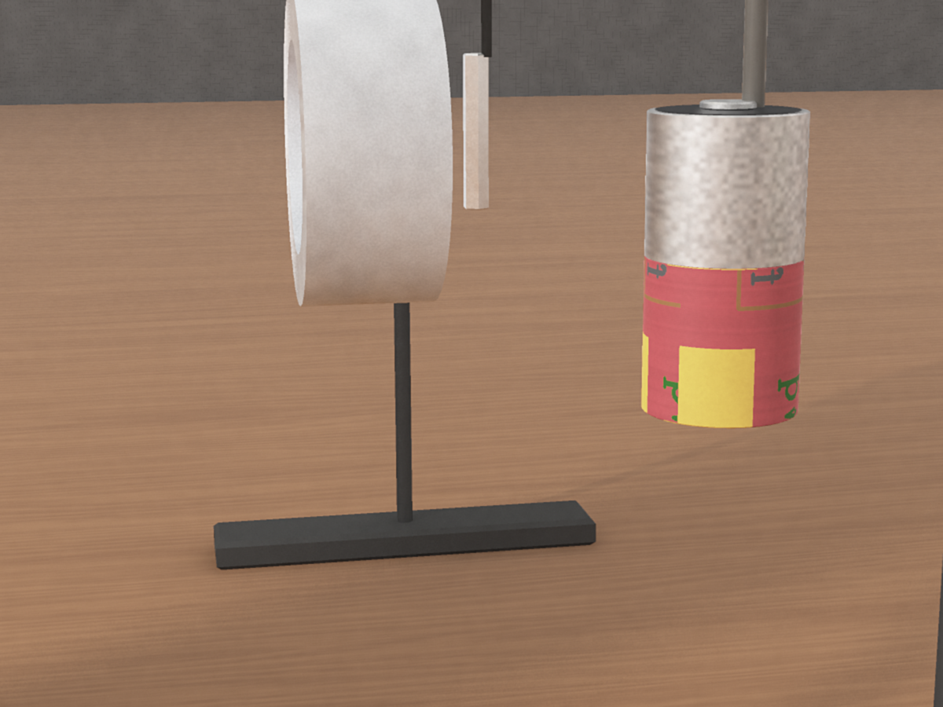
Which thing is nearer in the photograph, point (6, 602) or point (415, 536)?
point (6, 602)

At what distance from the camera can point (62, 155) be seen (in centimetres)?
240.1

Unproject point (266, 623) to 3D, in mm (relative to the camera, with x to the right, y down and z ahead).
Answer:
(-77, 101, 608)

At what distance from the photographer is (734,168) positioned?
0.250 m

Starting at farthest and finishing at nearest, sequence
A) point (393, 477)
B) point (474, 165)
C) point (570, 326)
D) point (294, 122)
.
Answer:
point (570, 326) > point (393, 477) > point (294, 122) > point (474, 165)

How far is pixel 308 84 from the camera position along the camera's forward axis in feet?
1.715

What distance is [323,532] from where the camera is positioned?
0.673 meters

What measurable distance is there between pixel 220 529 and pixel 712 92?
3318 mm

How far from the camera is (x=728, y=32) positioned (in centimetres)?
382.8

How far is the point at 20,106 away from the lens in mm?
3494

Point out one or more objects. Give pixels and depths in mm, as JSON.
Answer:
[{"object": "battery", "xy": [724, 262], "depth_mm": 253}]

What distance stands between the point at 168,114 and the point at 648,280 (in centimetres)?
308.2

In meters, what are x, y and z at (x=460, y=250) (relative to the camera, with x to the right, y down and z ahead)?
(-0.010, -0.094, 1.492)

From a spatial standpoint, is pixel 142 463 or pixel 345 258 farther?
pixel 142 463

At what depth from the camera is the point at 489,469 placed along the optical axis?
0.804 metres

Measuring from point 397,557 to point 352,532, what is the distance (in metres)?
0.022

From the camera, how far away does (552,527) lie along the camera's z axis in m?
0.686

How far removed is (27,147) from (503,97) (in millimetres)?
1458
